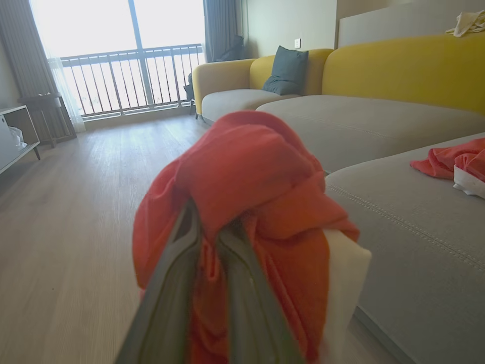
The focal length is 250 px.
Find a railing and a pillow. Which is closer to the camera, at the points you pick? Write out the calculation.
Railing: at (122, 81), depth ~ 328.6 cm
Pillow: at (286, 82), depth ~ 184.7 cm
Depths: 184.7 < 328.6
Answer: pillow
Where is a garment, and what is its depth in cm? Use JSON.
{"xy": [248, 172], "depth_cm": 8.5}
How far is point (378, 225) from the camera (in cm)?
44.8
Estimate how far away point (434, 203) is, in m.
0.412
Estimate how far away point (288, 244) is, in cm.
9.4
